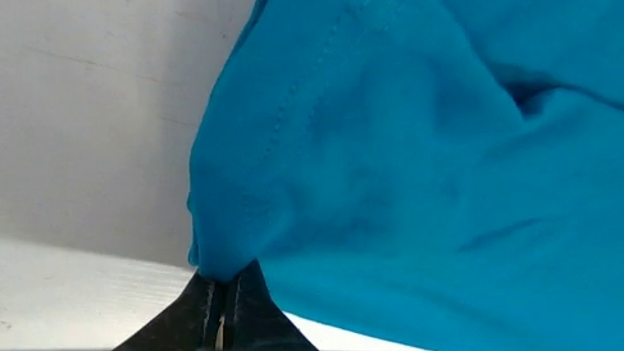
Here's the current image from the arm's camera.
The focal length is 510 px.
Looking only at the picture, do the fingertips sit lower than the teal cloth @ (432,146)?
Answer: Yes.
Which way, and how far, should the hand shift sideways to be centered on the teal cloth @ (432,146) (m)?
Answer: Right 0.05 meters.
